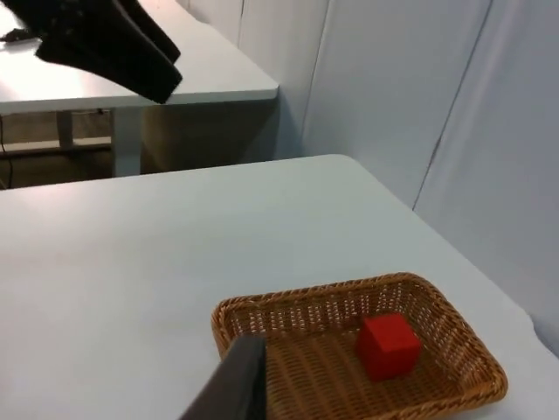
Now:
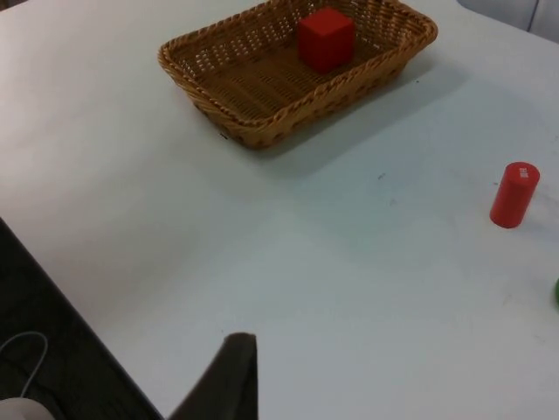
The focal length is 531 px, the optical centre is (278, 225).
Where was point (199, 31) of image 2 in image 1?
[263, 296]
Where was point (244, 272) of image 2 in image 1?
out of view
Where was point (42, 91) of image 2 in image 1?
[92, 290]
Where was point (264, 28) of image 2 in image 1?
[328, 306]
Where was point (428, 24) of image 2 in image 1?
[498, 376]
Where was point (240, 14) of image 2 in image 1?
[309, 289]
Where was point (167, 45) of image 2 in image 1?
[225, 304]
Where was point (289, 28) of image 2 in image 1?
[353, 311]
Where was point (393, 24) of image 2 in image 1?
[462, 352]
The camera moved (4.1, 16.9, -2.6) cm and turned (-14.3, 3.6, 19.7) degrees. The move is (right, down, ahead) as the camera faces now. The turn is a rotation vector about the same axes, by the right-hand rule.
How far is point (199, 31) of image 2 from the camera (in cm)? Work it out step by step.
Same point in image 1: (263, 296)
Lens distortion: small
Corrected for the turn = (263, 296) rotated by (14.3, -3.6, -19.7) degrees = (232, 172)
Shift in y = 172 - 31 = 141 px
Pixels from centre = 172 - 225 = -53 px
Depth = (focal length * move down - pixels from centre * move ahead) / shift = (531 * 16.9 - (-53) * (-2.6)) / 141 = (8973.9 - 137.8) / 141 = 8836.1 / 141 = 62.7 cm
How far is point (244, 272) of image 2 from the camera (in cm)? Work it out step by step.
Same point in image 1: out of view, so can't triangulate
Depth ≈ 48.2 cm
